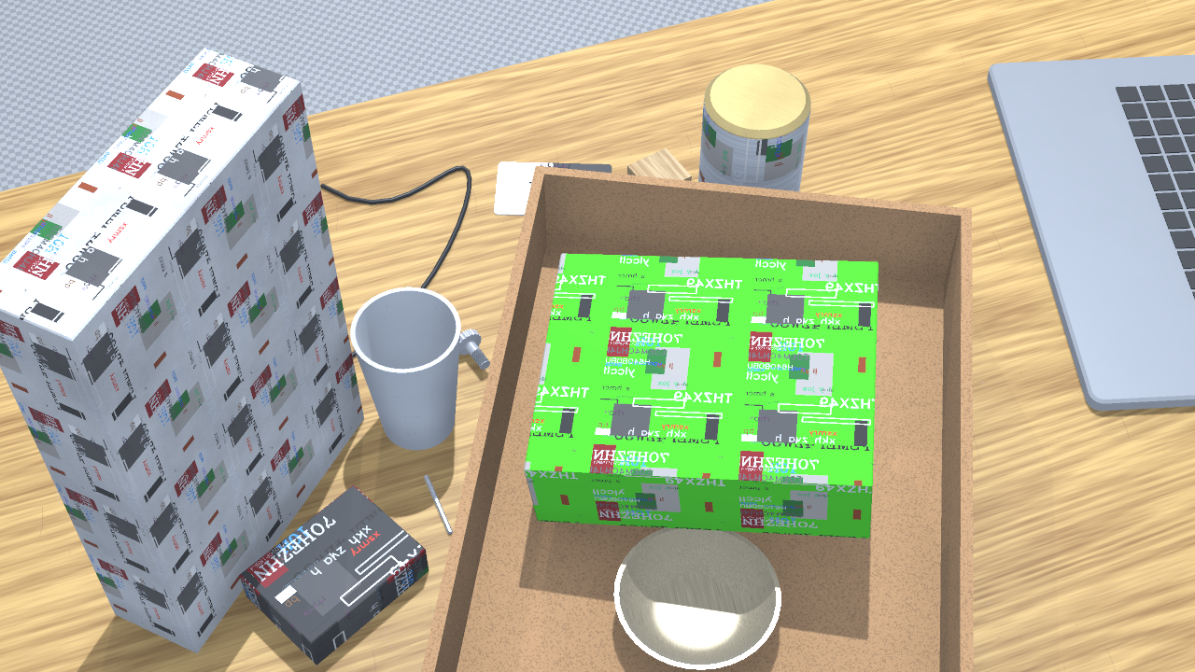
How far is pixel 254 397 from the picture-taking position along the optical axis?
0.95 m

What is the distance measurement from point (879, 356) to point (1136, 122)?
1.012 feet

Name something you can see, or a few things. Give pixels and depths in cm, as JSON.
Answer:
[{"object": "can", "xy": [754, 128], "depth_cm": 112.1}]

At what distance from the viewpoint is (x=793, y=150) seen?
3.750 ft

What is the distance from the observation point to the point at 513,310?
1.07 meters

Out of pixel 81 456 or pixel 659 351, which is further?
pixel 659 351

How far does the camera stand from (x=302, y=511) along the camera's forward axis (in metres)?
1.06

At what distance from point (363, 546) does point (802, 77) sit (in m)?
0.54

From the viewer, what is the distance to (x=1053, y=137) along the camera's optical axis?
1.25 m

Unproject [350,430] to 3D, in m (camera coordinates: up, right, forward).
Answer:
(-0.062, -0.163, 1.090)

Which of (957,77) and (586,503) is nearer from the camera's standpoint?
(586,503)

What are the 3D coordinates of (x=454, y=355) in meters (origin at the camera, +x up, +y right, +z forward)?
(-0.012, -0.089, 1.027)

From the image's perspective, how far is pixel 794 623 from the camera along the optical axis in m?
1.01

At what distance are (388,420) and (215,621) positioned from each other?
166mm

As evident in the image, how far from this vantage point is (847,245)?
3.795ft

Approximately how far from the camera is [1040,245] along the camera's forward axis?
3.918 feet

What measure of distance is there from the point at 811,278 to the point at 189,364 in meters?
0.40
